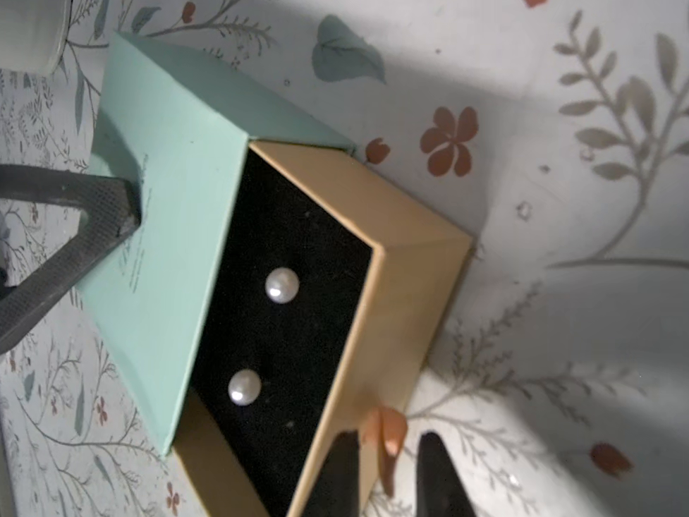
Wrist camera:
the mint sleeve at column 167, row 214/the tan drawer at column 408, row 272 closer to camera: The tan drawer.
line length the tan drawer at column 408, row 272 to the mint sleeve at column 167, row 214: 8 cm.
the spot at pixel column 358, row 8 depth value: 13 cm.
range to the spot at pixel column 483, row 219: 11 cm.
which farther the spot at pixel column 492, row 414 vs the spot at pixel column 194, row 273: The spot at pixel column 194, row 273.
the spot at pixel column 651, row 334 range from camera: 8 cm.
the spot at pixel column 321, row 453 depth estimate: 10 cm.
